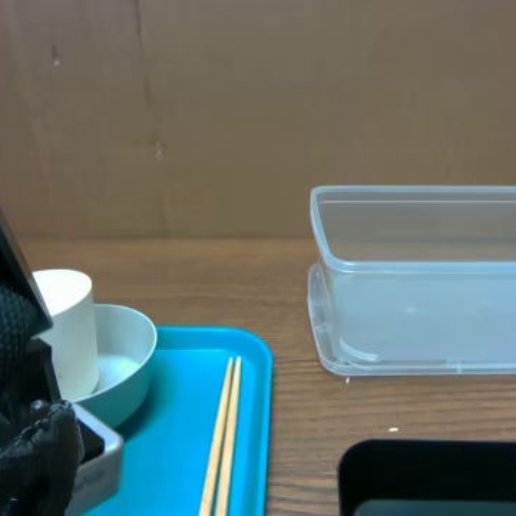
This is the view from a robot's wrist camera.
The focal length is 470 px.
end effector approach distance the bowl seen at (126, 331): 24.6 centimetres
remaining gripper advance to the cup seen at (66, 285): 22.4 centimetres
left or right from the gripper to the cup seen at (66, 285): left
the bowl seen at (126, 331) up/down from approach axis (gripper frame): 14.2 centimetres down
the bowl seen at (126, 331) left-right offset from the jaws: 14.3 centimetres to the left
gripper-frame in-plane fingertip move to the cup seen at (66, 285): 17.1 centimetres to the left and 8.8 centimetres down
